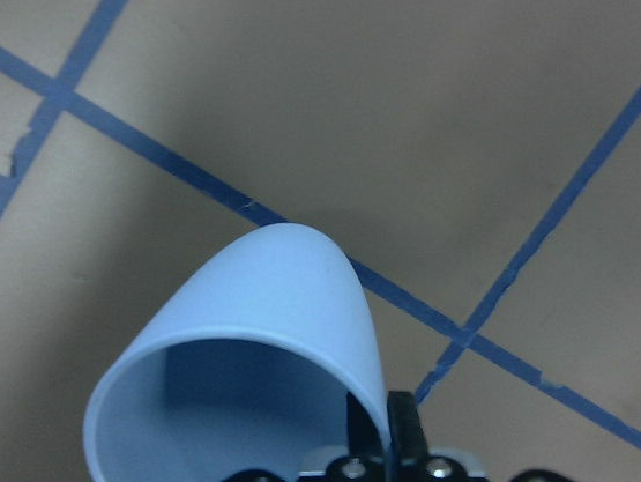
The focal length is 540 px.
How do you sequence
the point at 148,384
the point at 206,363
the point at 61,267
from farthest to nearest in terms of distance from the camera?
the point at 61,267, the point at 206,363, the point at 148,384

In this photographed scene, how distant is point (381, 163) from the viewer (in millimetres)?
268

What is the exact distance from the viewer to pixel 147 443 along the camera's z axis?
15.9 cm

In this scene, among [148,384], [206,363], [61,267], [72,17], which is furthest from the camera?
[61,267]

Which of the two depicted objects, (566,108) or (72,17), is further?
(566,108)

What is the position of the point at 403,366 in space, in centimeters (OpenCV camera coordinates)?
(4.6, 6.9, 29.5)

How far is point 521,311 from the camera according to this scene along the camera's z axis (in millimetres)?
294

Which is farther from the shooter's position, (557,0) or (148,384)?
(557,0)

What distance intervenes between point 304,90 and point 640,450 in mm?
293

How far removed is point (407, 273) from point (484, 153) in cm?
7.4

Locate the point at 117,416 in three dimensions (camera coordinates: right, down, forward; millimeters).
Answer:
(-56, 48, 149)

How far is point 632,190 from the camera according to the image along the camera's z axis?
0.929 feet

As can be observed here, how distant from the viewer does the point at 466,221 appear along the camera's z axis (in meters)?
0.279

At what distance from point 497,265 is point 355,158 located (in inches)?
3.82

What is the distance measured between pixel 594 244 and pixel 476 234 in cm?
6.8

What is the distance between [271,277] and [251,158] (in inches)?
4.60

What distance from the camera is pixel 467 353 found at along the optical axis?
11.65 inches

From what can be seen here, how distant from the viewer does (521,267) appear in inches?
11.32

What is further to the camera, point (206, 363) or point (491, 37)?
point (491, 37)

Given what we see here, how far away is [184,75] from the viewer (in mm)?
250

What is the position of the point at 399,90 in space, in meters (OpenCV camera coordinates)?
(0.038, -0.074, 0.260)

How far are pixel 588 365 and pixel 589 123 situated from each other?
0.138 m

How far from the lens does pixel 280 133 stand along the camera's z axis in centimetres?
26.0
